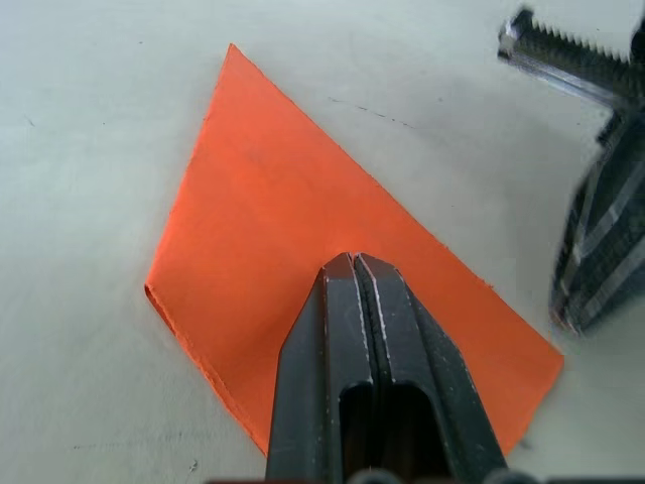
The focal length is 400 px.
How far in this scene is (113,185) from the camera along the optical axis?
0.363 ft

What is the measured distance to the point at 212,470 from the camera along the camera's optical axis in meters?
0.079

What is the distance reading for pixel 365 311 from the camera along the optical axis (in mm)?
69

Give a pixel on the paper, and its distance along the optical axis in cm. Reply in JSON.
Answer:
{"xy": [264, 207], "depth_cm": 10.9}

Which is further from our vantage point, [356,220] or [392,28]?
[392,28]

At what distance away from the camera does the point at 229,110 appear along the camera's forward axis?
13.0cm

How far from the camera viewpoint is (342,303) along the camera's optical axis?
6.8 centimetres

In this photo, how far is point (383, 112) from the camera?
0.495ft

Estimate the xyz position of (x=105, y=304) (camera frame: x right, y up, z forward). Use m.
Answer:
(-0.051, -0.015, 0.092)

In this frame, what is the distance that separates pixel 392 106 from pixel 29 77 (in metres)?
0.127

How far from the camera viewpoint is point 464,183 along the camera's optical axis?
13.6 cm

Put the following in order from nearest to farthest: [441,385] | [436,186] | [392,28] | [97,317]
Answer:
1. [441,385]
2. [97,317]
3. [436,186]
4. [392,28]

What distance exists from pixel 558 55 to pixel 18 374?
6.23 inches

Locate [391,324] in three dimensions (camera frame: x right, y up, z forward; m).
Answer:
(0.011, -0.014, 0.065)

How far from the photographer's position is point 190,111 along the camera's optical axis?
131 mm

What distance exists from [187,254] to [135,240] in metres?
0.015

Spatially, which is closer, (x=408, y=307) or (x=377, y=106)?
(x=408, y=307)
